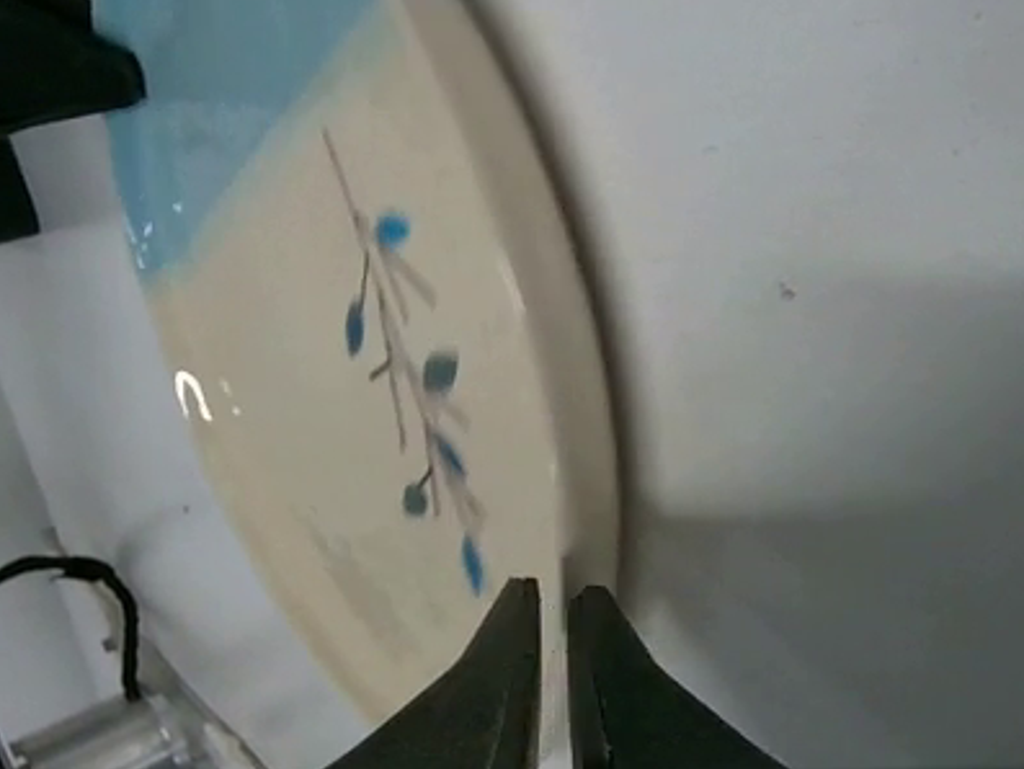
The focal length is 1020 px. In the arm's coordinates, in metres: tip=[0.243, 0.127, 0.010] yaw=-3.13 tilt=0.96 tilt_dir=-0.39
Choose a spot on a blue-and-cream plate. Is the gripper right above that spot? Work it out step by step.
Blue-and-cream plate: pixel (352, 243)
Spot straight below the gripper: (662, 551)
Gap right in the image ~ -0.082 m
Gap up in the image ~ 0.030 m
Image right, in the arm's axes = (cos(yaw), sin(yaw)) = (cos(-3.13), sin(-3.13)) = (-1.000, -0.012)
Image up, in the arm's axes = (-sin(yaw), cos(yaw)) = (0.012, -1.000)
Move = gap right * image right + gap up * image up = -0.082 * (-1.000, -0.012) + 0.030 * (0.012, -1.000) = (0.082, -0.029) m
Target = tip + move = (0.243, 0.127) + (0.082, -0.029) = (0.325, 0.098) m
Distance to move = sqrt(0.082**2 + (-0.029)**2) = 0.087 m
Lined up (within 0.02 m)? 0.087 >= 0.02, so no
